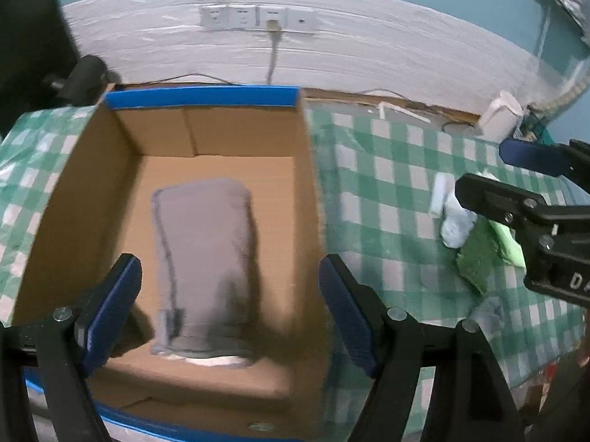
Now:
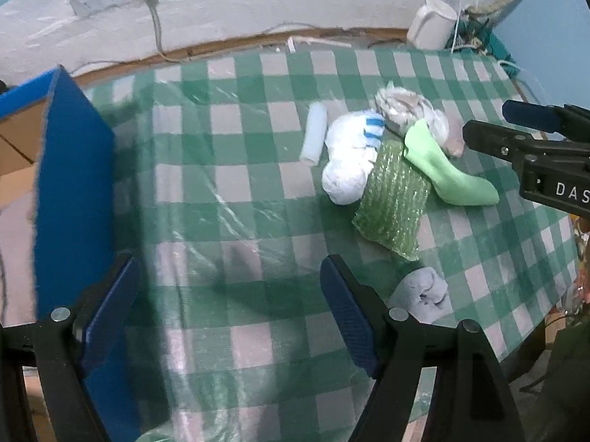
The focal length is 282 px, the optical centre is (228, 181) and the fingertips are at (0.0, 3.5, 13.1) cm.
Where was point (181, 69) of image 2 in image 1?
[353, 120]
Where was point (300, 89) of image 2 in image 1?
[429, 160]
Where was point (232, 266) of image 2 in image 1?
[387, 277]
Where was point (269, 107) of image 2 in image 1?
[410, 168]
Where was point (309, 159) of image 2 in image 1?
[435, 212]
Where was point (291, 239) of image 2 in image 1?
[419, 265]
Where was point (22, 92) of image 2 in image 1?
[238, 91]
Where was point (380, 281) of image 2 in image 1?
[464, 305]
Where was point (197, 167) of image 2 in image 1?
[368, 201]
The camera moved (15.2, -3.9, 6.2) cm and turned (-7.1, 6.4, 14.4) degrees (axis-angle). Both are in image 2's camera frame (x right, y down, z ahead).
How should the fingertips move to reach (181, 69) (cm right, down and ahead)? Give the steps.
In image 1: (353, 120)
Lens distortion: too large to triangulate
Estimated depth ≈ 29.3 cm
Right of the camera ≈ -5.2 cm
Down from the camera ≈ -12.5 cm
From the fingertips = (right, down, depth) - fingertips = (-5.2, -12.5, 29.3) - (0.0, 3.5, 13.1) = (-5.2, -16.0, 16.2) cm
Between the fingers? no
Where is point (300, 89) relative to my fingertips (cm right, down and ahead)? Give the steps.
In image 1: (429, 160)
Lens distortion: too large to triangulate
Estimated depth ≈ 28.7 cm
Right of the camera ≈ 7.8 cm
Down from the camera ≈ -10.0 cm
From the fingertips = (right, down, depth) - fingertips = (7.8, -10.0, 28.7) - (0.0, 3.5, 13.1) = (7.8, -13.5, 15.6) cm
Between the fingers? no
